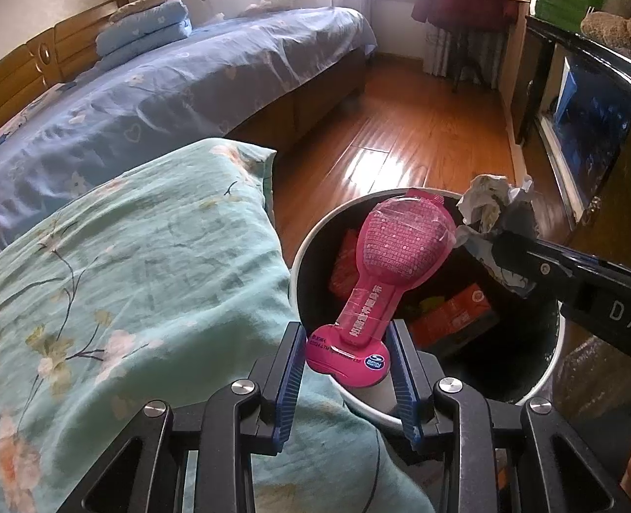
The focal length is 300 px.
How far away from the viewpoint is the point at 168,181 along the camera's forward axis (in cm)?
25.9

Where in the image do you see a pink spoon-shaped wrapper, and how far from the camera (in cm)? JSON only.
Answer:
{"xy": [394, 265], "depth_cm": 12.3}

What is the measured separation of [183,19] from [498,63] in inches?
77.71

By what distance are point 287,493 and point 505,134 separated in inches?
63.66

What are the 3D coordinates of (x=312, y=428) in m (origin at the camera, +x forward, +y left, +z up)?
(0.118, 0.003, -0.076)

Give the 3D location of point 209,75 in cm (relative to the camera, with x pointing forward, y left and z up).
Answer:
(56.7, 25.0, 40.4)

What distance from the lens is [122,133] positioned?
1.423 ft

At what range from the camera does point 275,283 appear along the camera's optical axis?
176 mm

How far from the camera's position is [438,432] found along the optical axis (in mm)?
63

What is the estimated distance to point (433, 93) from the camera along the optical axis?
151.9 centimetres

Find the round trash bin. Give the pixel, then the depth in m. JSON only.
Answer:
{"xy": [306, 248], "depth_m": 0.212}

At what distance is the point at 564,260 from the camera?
86 mm

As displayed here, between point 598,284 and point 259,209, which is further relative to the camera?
point 259,209

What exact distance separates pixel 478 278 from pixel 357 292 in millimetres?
189

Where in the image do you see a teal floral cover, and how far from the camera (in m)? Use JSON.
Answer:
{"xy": [121, 285], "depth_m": 0.189}

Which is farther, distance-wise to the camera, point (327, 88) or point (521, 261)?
point (327, 88)

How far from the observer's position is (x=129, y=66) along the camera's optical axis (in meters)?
0.914

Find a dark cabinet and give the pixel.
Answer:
(613, 112)

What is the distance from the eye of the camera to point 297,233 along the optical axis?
0.863 meters

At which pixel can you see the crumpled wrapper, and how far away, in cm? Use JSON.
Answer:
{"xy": [495, 211], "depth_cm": 12.2}

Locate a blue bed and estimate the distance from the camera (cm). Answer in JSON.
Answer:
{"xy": [170, 78], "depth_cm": 50.6}

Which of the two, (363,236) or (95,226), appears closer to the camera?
(363,236)

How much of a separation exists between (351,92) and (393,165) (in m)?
0.625
